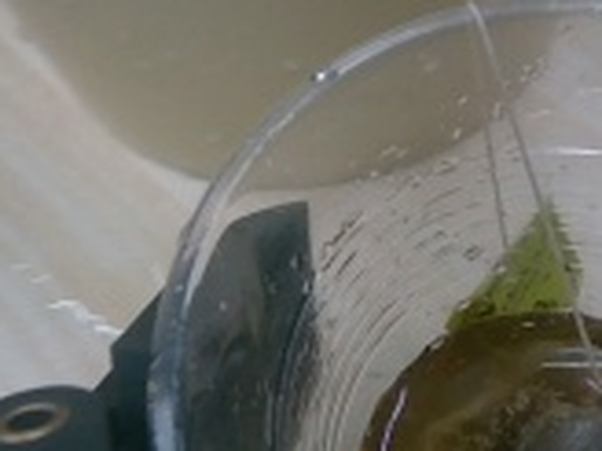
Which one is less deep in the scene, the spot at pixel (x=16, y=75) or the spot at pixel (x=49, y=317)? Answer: spot at pixel (x=49, y=317)
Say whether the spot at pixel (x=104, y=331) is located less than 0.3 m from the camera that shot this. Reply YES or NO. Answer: YES
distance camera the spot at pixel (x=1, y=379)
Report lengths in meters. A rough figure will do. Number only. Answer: 0.17
